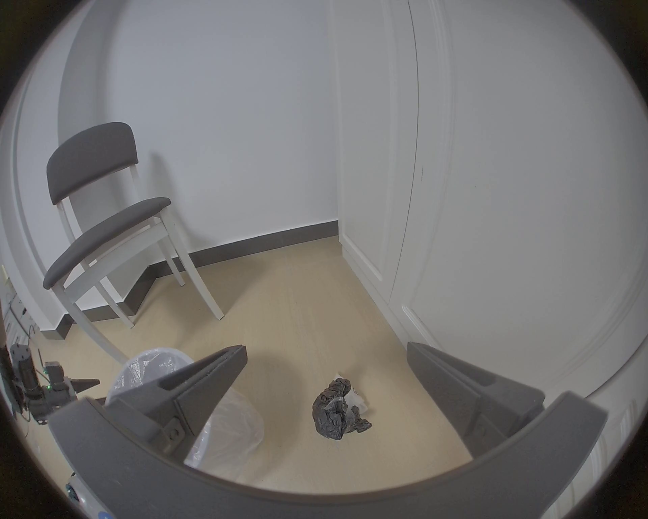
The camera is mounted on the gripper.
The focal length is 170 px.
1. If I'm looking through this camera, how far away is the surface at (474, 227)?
18.7 centimetres
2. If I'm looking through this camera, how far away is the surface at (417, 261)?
31.8 centimetres
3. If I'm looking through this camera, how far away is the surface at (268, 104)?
55.4 centimetres
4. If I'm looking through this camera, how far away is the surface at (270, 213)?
82.7 centimetres
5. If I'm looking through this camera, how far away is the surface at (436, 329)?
29.5 centimetres
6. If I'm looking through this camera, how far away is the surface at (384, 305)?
51.7 centimetres
